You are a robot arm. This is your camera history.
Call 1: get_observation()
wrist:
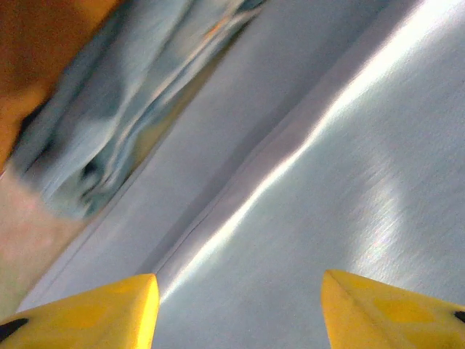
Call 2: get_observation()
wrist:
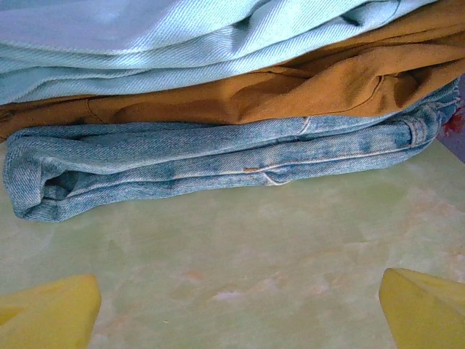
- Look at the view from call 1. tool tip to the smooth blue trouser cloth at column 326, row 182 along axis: 2 in
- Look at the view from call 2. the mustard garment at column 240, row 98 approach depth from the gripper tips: 5 in
